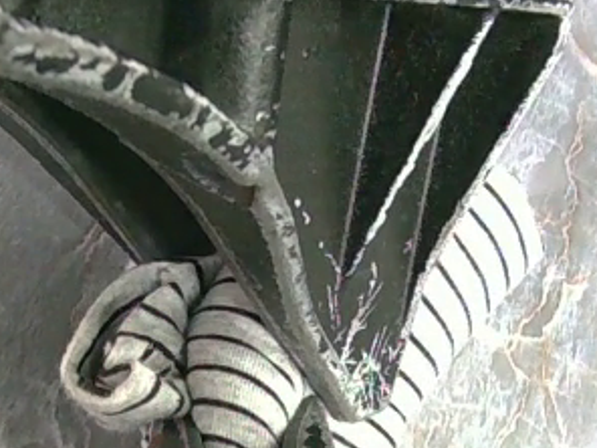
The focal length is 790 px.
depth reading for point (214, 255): 14.8 cm
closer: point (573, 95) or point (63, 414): point (63, 414)
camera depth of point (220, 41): 8.0 cm
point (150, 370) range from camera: 12.0 cm
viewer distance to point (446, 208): 13.6 cm
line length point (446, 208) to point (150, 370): 5.6 cm
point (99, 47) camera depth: 6.2 cm
